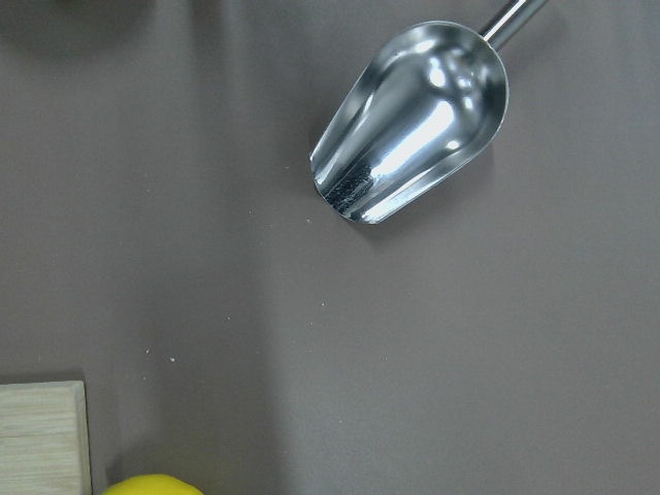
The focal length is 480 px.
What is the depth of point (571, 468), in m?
0.35
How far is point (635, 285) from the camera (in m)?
0.35
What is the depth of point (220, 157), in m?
0.36
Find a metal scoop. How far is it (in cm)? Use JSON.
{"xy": [413, 124], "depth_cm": 33.0}
